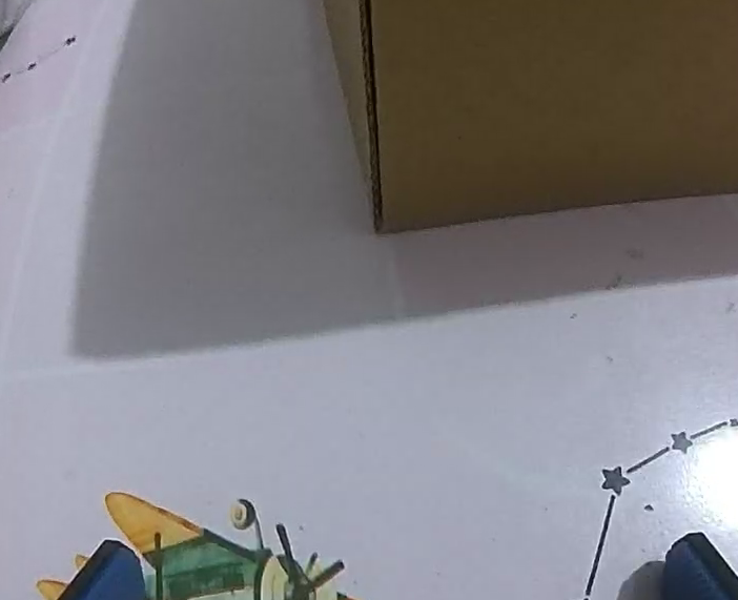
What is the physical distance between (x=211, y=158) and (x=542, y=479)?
0.123 m

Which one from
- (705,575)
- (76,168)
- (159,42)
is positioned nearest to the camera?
(705,575)

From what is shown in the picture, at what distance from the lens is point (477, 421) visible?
126 mm

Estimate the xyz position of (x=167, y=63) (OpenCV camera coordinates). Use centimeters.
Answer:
(-7.1, -8.4, 20.9)

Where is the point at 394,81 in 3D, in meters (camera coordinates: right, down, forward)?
(0.005, -0.042, 0.119)

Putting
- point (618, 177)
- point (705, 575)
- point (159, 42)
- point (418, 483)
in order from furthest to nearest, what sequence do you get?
point (159, 42), point (618, 177), point (418, 483), point (705, 575)

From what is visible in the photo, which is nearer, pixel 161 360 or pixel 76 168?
pixel 161 360

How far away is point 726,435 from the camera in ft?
0.395

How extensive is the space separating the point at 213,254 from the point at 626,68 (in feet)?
0.340

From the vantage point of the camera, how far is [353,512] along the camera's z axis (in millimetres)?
116

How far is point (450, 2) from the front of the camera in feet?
0.348

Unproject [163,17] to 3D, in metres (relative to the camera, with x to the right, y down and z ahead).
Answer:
(-0.082, -0.114, 0.232)

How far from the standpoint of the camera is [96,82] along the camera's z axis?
0.208 metres

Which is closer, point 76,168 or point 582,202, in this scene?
point 582,202

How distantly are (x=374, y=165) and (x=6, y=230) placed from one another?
0.111 m

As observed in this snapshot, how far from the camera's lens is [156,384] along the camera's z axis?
0.135 meters

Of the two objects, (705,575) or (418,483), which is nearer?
(705,575)

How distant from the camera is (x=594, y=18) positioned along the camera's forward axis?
11.0 centimetres

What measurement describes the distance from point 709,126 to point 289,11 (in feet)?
0.514

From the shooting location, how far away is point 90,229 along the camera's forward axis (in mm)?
164

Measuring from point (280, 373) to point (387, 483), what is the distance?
33 mm

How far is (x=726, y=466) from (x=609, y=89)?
8.3 centimetres

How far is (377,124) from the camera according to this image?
12.8cm
